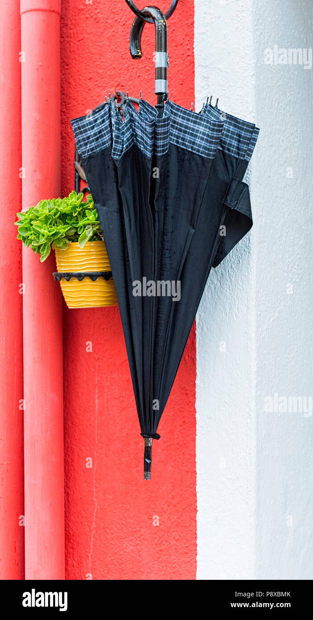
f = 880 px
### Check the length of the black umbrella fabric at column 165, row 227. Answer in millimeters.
713 millimeters

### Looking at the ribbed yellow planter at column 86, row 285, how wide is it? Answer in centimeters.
13.3 centimeters

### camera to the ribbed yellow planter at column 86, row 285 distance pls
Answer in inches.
68.6 inches

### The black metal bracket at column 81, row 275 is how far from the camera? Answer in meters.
1.730 meters

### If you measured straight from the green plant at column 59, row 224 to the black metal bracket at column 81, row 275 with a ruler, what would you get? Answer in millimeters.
110 millimeters

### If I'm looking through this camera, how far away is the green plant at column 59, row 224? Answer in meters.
1.730 meters

